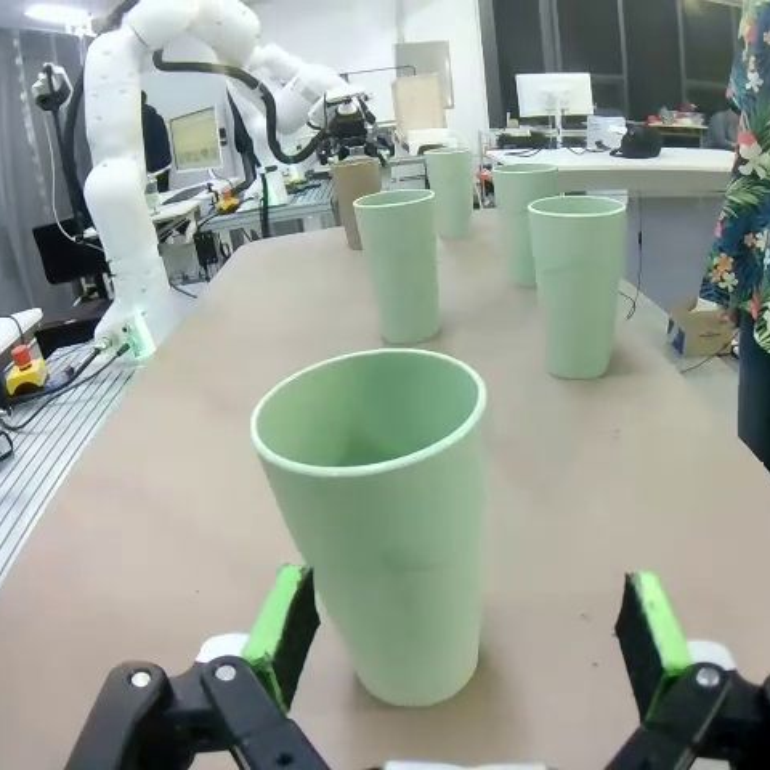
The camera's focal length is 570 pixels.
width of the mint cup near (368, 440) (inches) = 2.9
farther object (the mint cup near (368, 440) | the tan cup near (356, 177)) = tan cup
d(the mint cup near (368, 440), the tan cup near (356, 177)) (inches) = 32.3
